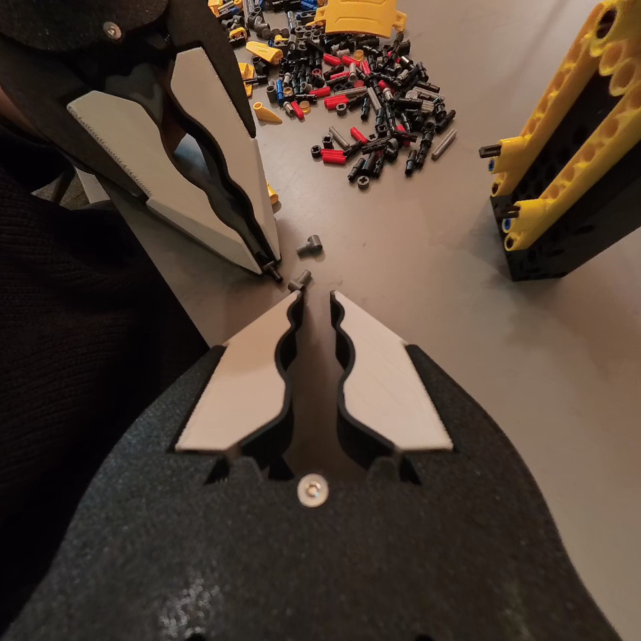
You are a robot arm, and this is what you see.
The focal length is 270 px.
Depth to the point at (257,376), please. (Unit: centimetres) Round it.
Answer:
Roughly 8 centimetres from the viewpoint.
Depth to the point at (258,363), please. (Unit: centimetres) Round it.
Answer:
Roughly 9 centimetres from the viewpoint.
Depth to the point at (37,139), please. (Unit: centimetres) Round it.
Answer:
Roughly 18 centimetres from the viewpoint.
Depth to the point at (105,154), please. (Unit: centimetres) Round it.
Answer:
Roughly 11 centimetres from the viewpoint.
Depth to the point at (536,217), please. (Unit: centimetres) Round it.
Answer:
Roughly 11 centimetres from the viewpoint.
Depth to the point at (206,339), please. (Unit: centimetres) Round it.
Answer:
Roughly 16 centimetres from the viewpoint.
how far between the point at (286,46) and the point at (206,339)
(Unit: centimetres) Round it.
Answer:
About 24 centimetres, straight-line.
